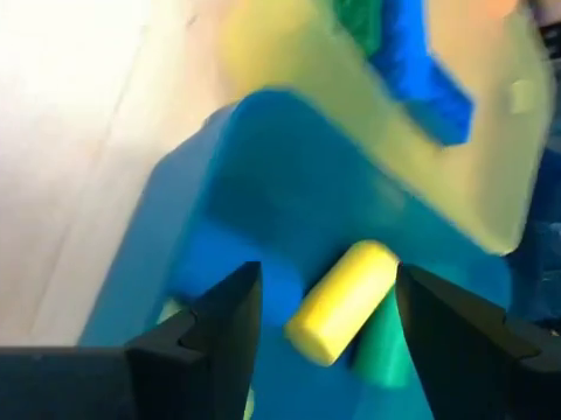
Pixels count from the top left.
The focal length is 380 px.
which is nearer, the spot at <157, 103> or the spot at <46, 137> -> The spot at <46, 137>, by the look of it.
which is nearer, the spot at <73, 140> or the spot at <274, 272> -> The spot at <73, 140>, by the look of it.
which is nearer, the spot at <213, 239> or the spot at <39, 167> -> The spot at <39, 167>, by the look of it.
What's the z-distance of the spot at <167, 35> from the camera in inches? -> It's about 6.0 inches away.
